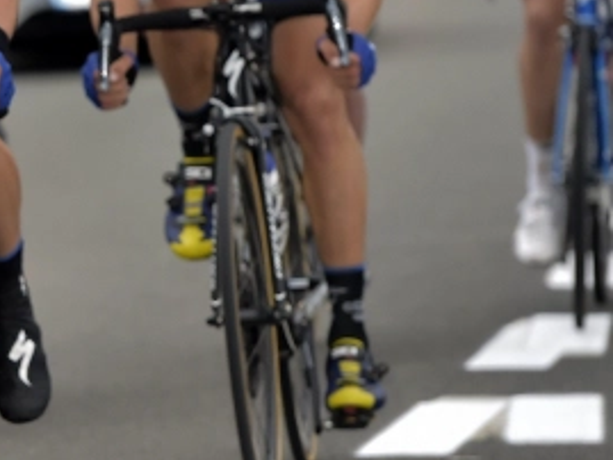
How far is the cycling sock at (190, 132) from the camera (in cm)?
1802.3
